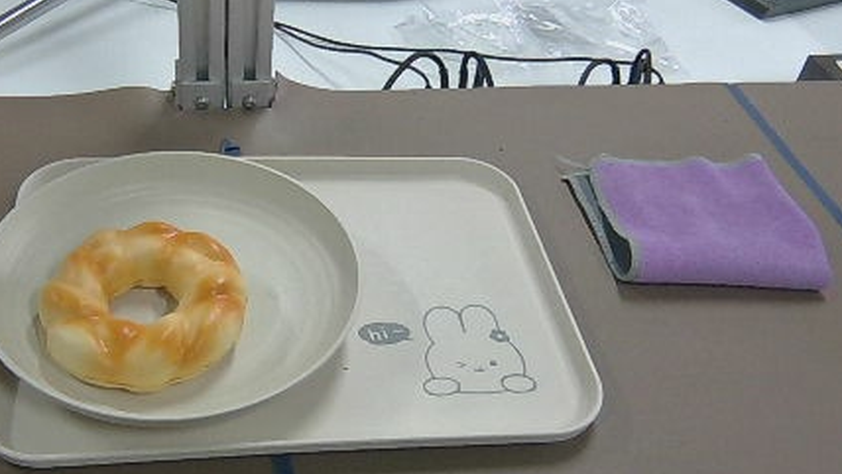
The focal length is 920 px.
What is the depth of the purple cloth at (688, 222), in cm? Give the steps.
True size ~ 13.2 cm
Edge pixels: (595, 222), (811, 222)
Size in pixels = 811 - 595 = 216 px
Distance = focal length * true size / size in pixels = 920 * 13.2 / 216 = 56.2 cm
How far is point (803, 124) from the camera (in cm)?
69.6
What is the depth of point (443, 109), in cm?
66.6
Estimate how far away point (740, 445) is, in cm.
46.1
